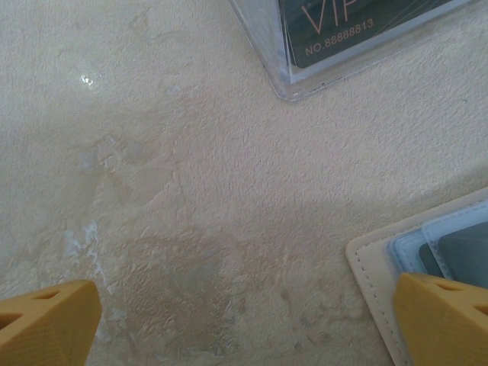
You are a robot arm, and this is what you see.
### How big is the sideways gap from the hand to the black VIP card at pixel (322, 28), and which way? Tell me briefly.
1.0 in right, roughly.

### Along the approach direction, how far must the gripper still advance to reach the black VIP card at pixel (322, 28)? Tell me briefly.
1.5 in in the pointing direction.

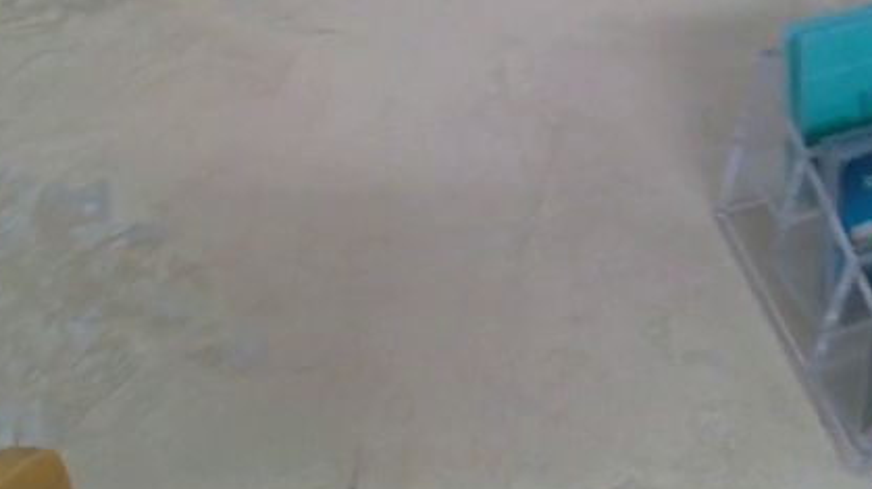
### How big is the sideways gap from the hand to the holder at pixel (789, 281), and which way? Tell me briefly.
4.1 in right, roughly.

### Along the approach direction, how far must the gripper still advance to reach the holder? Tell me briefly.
6.0 in in the pointing direction.

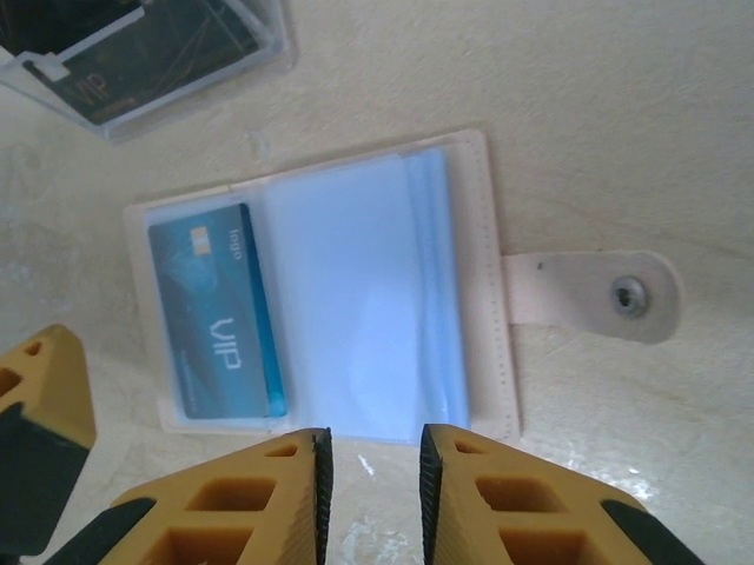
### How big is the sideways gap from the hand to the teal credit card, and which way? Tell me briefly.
2.6 in left, roughly.

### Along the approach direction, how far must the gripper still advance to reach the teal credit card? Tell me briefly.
3.7 in in the pointing direction.

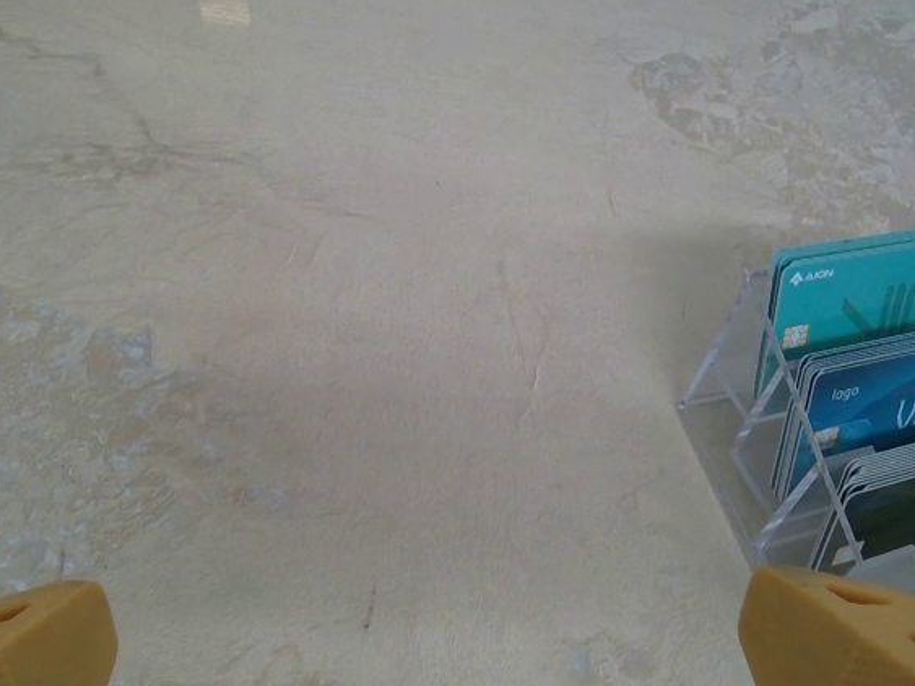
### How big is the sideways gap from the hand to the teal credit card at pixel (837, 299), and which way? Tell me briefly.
5.9 in right, roughly.

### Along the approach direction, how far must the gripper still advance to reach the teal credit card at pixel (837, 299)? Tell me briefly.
5.6 in in the pointing direction.

